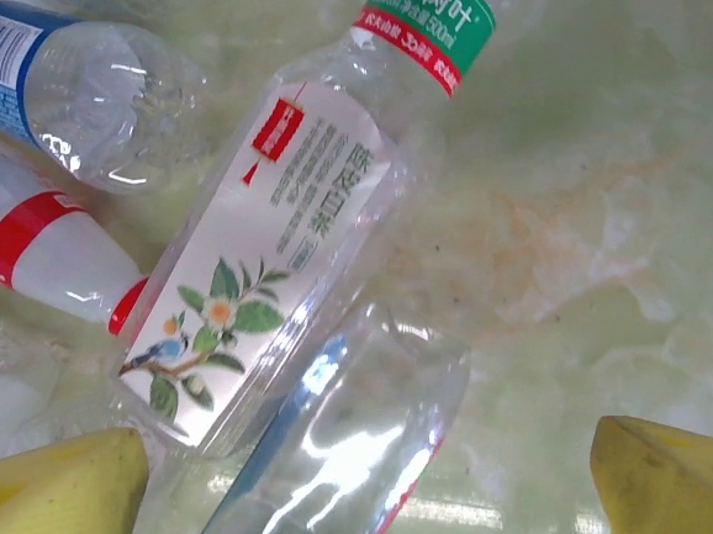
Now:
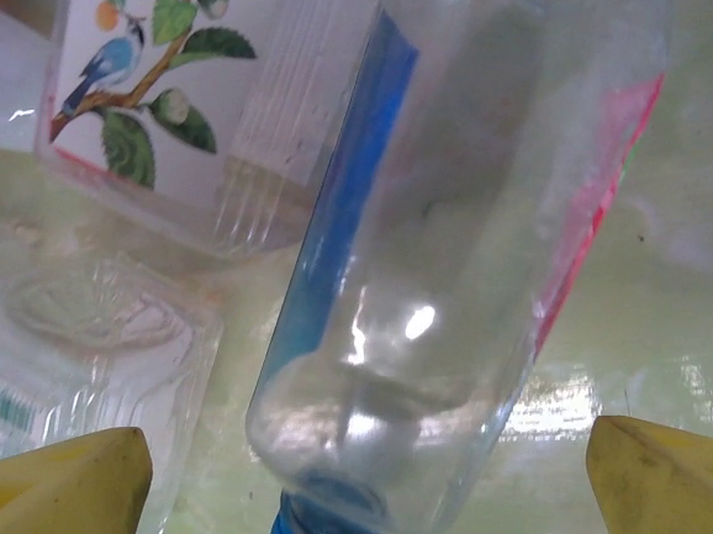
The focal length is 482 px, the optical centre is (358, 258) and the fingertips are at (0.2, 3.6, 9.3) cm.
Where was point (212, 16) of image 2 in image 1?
[227, 348]
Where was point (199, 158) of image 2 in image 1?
[203, 412]
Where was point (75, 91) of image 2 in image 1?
[141, 357]
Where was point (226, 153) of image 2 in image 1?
[218, 414]
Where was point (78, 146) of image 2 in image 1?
[135, 384]
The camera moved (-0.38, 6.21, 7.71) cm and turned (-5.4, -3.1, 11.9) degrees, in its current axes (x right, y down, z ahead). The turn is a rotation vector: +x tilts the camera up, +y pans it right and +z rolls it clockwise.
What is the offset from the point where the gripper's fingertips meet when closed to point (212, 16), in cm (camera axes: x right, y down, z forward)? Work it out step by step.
Same point in image 1: (227, 348)
Lens distortion: small
Corrected for the turn = (227, 348) rotated by (5.4, 3.1, -11.9) degrees = (272, 323)
Disparity in y = 323 - 16 = 307 px
Pixels from centre = 323 - 258 = 65 px
Depth = (focal length · move down - pixels from centre · move ahead) / disparity = (482 · 6.21 - 65 · 7.71) / 307 = (2993.22 - 501.15) / 307 = 2492.07 / 307 = 8.1 cm
Right of the camera = (x - centre x) · depth / focal length = (212 - 358) · 8.1 / 482 = -2.5 cm
Down from the camera = (y - centre y) · depth / focal length = (16 - 258) · 8.1 / 482 = -4.1 cm
From the fingertips = (right, down, depth) - fingertips = (-2.5, -4.1, 8.1) - (0.2, 3.6, 9.3) = (-2.7, -7.7, -1.2) cm
Between the fingers? no
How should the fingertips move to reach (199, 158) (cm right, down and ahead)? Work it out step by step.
Same point in image 1: (203, 412)
Lens distortion: small
Corrected for the turn = (203, 412) rotated by (5.4, 3.1, -11.9) degrees = (264, 386)
Disparity in y = 386 - 158 = 228 px
Pixels from centre = 386 - 258 = 128 px
Depth = (focal length · move down - pixels from centre · move ahead) / disparity = (482 · 6.21 - 128 · 7.71) / 228 = (2993.22 - 986.88) / 228 = 2006.34 / 228 = 8.8 cm
Right of the camera = (x - centre x) · depth / focal length = (199 - 358) · 8.8 / 482 = -2.9 cm
Down from the camera = (y - centre y) · depth / focal length = (158 - 258) · 8.8 / 482 = -1.8 cm
From the fingertips = (right, down, depth) - fingertips = (-2.9, -1.8, 8.8) - (0.2, 3.6, 9.3) = (-3.1, -5.4, -0.5) cm
Between the fingers? no
